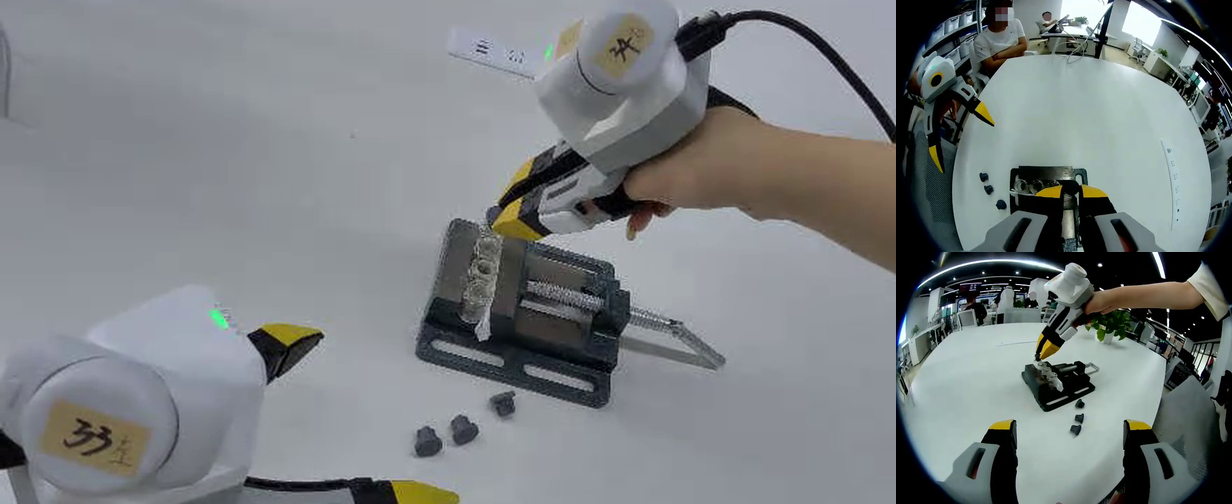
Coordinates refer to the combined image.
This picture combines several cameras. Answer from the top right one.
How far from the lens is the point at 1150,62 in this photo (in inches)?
83.95

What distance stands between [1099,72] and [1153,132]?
294 millimetres

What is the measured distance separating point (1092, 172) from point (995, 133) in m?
0.219

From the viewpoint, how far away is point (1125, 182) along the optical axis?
18.7 centimetres

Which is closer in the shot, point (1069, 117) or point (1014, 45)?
point (1069, 117)

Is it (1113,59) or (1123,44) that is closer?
(1113,59)

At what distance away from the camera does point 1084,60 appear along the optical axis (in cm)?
43.0

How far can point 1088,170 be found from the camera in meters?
0.195

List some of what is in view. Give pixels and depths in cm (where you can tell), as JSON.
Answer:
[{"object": "black vise", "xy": [1048, 171], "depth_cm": 14.9}, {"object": "person", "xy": [1001, 42]}, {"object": "white power strip", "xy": [1172, 174]}]

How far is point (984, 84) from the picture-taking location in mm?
613

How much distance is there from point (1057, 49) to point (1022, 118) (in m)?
2.645

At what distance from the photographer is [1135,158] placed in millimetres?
215

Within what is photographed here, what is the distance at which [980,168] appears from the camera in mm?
167

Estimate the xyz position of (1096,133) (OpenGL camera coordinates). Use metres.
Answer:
(0.059, -0.001, -0.236)

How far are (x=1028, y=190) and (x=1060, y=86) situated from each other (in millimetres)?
281

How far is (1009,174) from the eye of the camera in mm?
174

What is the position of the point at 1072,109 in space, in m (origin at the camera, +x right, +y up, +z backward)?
(0.009, 0.056, -0.263)
